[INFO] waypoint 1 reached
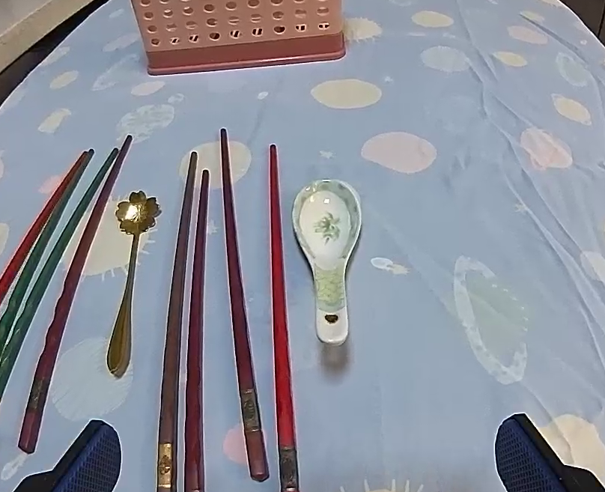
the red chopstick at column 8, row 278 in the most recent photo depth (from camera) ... 258 mm
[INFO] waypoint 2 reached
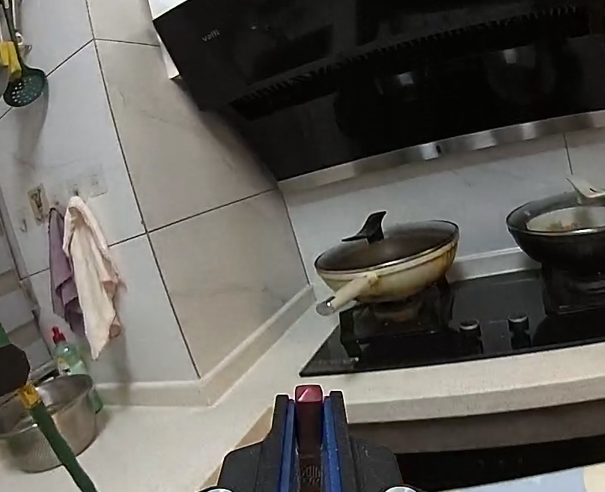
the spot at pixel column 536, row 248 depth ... 817 mm
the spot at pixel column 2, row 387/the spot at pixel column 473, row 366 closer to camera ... the spot at pixel column 2, row 387
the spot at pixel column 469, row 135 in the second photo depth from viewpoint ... 1049 mm
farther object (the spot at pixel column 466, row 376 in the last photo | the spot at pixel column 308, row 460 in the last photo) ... the spot at pixel column 466, row 376 in the last photo
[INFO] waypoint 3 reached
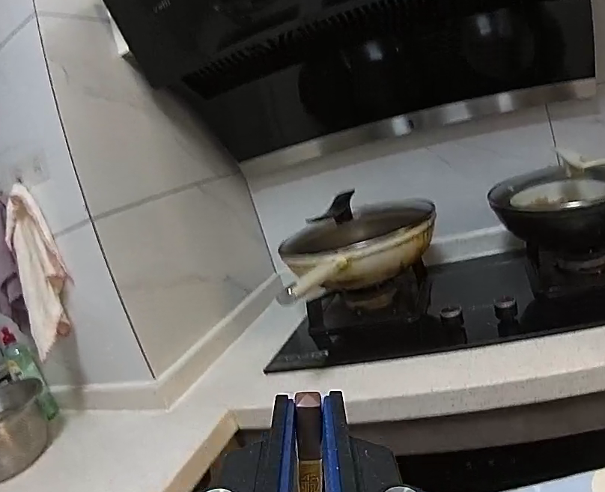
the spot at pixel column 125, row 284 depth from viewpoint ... 764 mm
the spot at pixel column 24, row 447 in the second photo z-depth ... 723 mm
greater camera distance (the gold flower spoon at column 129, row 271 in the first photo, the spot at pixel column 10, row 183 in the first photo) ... the spot at pixel column 10, row 183 in the first photo
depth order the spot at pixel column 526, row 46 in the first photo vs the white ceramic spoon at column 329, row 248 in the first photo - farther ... the spot at pixel column 526, row 46 in the first photo
